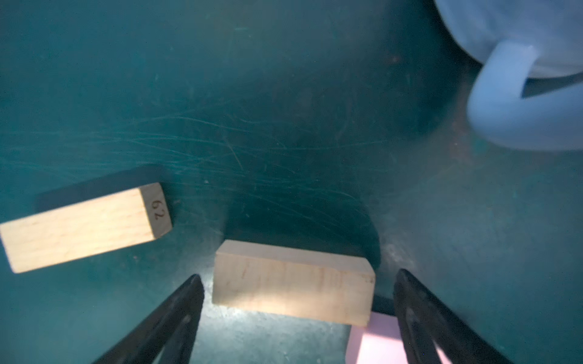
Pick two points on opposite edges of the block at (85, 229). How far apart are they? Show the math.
True size ~ 2.4 cm
Edge pixels: (78, 203), (92, 255)
Size in the image = sqrt((92 - 78)**2 + (255 - 203)**2) = 54 px
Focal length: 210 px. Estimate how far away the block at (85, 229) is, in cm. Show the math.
Depth = focal length * true size / size in the image = 210 * 2.4 / 54 = 9.3 cm
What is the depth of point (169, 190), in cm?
10.9
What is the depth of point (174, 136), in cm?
10.7
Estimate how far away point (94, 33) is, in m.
0.104
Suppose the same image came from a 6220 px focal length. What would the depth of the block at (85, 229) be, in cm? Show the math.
Depth = focal length * true size / size in the image = 6220 * 2.4 / 54 = 276.4 cm
